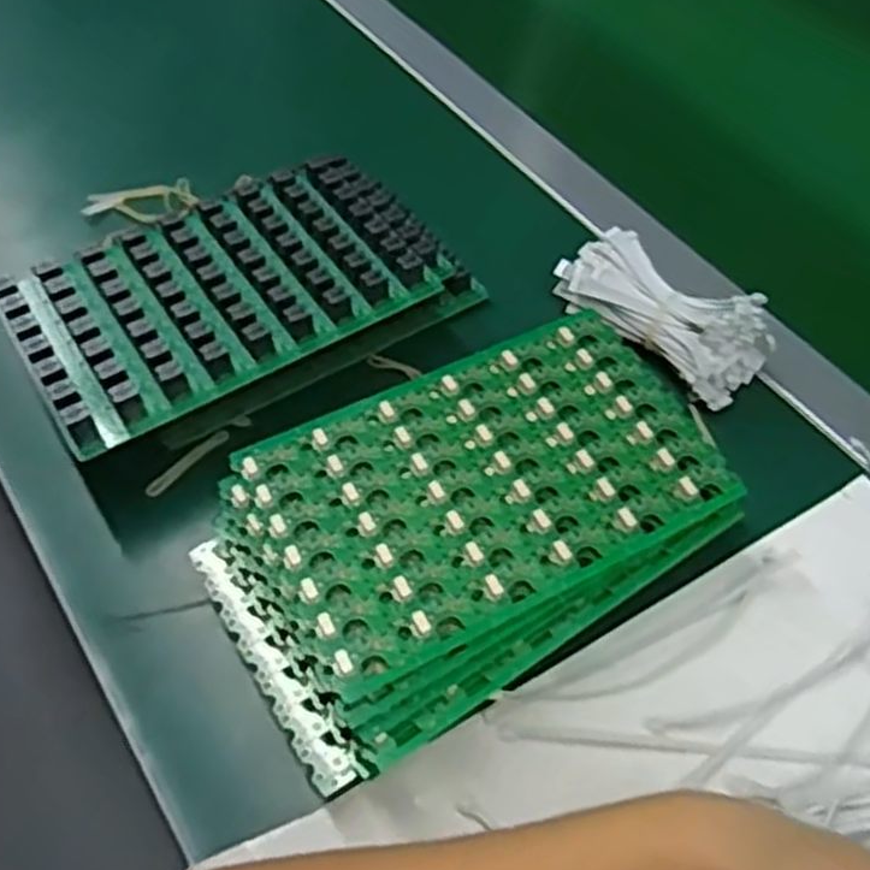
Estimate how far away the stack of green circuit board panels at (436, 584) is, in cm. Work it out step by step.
Edges: (242, 658), (683, 391)
Real size ≈ 22.5 cm
Size in pixels = √((683 - 242)² + (658 - 391)²) = 516 px
Focal length ≈ 940 px
Distance = focal length × real size / size in pixels = 940 × 22.5 / 516 = 41.0 cm
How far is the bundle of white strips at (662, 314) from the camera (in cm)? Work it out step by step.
Edges: (586, 243), (759, 372)
Real size ≈ 11.6 cm
Size in pixels = √((759 - 586)² + (372 - 243)²) = 216 px
Distance = focal length × real size / size in pixels = 940 × 11.6 / 216 = 50.5 cm
